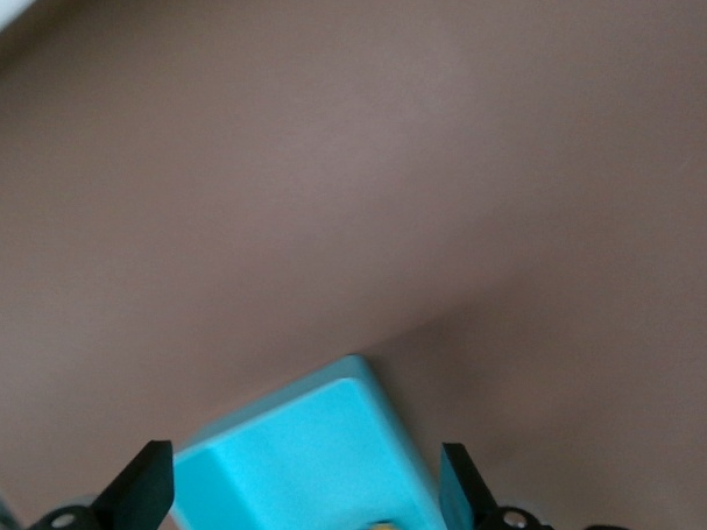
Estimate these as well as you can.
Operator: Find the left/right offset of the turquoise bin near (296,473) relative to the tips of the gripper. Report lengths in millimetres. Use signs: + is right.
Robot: -40
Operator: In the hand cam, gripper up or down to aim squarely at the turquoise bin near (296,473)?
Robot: down
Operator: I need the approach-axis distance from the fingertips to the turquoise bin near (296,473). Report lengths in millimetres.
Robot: 361
